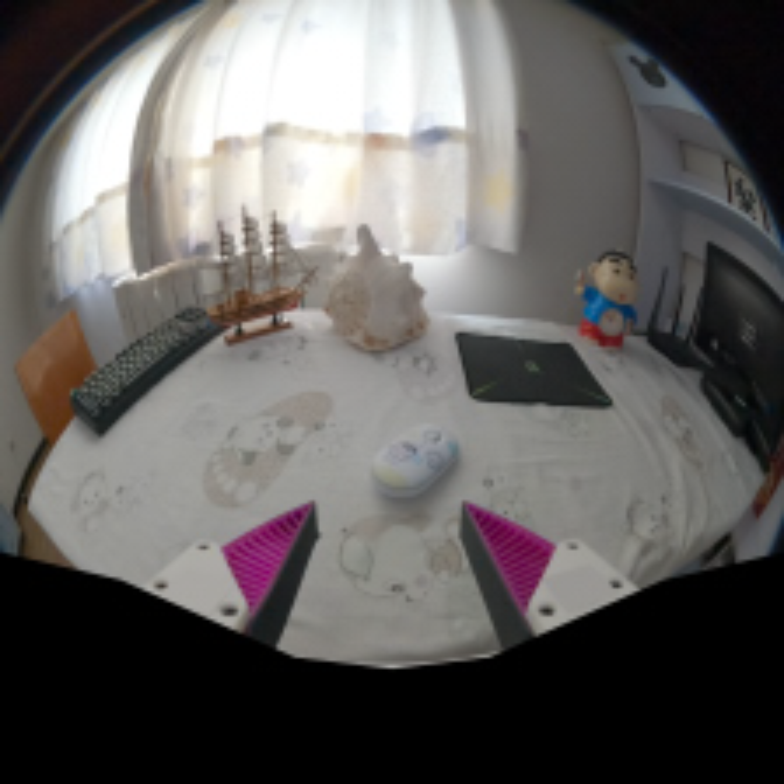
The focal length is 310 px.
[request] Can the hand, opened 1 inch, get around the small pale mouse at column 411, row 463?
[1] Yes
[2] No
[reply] [2] No
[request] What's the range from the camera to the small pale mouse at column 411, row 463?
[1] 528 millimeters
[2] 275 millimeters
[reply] [2] 275 millimeters
